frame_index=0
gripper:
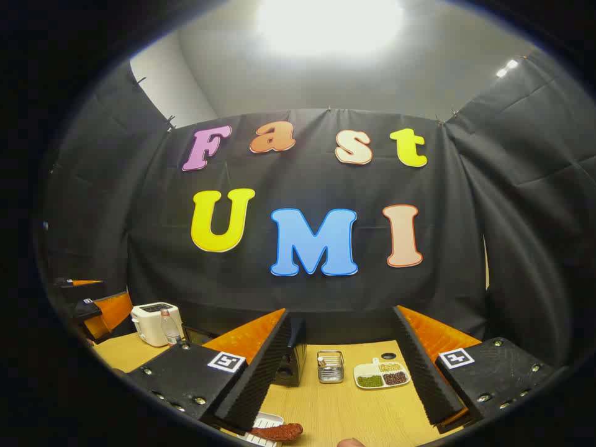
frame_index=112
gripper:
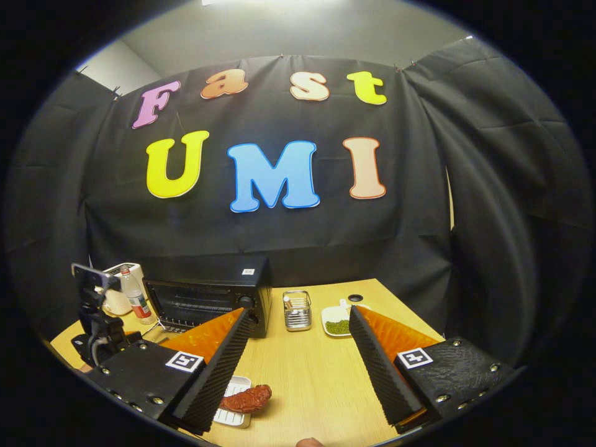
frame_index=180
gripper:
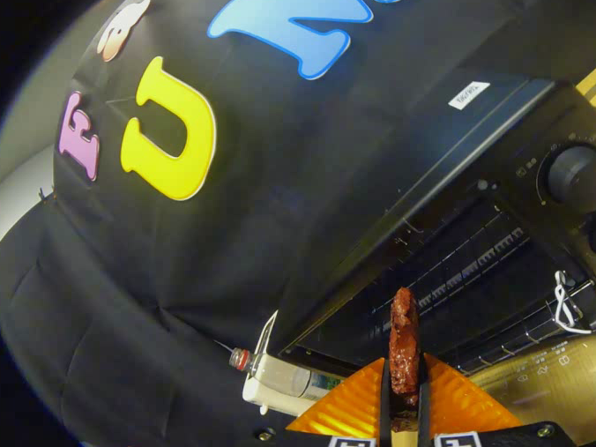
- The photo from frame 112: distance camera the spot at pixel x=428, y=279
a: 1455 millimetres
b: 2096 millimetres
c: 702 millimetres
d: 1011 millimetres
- c
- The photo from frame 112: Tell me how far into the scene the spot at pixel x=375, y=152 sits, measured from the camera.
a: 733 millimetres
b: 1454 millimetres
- a
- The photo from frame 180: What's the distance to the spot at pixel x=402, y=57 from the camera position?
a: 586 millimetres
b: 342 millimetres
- b
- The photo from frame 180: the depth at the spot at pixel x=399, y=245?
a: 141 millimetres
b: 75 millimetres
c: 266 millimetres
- a
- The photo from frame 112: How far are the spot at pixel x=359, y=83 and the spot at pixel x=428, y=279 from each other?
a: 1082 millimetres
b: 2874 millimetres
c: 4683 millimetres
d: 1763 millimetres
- a
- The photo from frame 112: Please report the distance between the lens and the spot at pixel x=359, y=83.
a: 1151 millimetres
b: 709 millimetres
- b
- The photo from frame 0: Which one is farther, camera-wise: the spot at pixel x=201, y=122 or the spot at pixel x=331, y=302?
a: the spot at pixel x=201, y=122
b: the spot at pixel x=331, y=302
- a
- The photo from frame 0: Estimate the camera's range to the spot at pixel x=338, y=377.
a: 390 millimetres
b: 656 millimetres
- a
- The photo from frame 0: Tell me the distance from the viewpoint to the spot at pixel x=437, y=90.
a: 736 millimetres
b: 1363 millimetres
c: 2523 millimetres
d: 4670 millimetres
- b
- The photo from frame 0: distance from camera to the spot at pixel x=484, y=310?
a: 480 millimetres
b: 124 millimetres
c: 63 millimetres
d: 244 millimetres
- a
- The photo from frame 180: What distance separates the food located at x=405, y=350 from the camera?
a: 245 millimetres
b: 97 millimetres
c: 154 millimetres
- b
